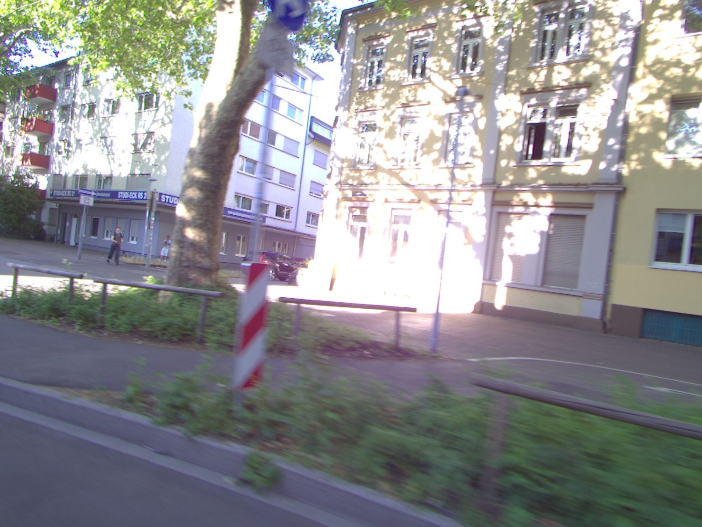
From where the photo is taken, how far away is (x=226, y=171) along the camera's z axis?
9.06 meters

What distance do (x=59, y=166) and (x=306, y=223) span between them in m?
20.9

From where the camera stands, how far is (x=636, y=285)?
13.2 metres

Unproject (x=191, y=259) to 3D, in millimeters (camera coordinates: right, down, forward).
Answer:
(-3212, -73, 8968)

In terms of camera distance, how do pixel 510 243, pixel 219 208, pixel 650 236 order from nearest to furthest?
pixel 219 208
pixel 650 236
pixel 510 243

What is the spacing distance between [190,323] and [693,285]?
545 inches

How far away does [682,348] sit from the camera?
38.9 ft

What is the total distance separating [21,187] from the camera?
35.9 metres

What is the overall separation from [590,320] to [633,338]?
132 centimetres

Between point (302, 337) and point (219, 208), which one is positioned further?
point (219, 208)

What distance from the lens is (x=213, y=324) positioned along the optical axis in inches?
311

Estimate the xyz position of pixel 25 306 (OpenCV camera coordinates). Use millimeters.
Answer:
(-5497, 708, 7689)

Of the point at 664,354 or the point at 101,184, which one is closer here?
the point at 664,354

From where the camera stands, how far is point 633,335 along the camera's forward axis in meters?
13.1

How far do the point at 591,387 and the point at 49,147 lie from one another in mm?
46721

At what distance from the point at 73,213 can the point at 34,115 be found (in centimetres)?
1285

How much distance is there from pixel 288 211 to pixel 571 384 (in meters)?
35.3

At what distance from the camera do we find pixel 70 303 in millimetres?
7096

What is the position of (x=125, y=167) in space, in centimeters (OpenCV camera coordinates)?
(-1604, -660, 3221)

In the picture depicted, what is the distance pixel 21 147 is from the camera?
142 feet

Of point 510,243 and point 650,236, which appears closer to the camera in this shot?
point 650,236

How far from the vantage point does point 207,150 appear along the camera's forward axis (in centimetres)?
885

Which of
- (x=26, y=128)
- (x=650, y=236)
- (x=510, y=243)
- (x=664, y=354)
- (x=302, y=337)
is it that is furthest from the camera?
(x=26, y=128)
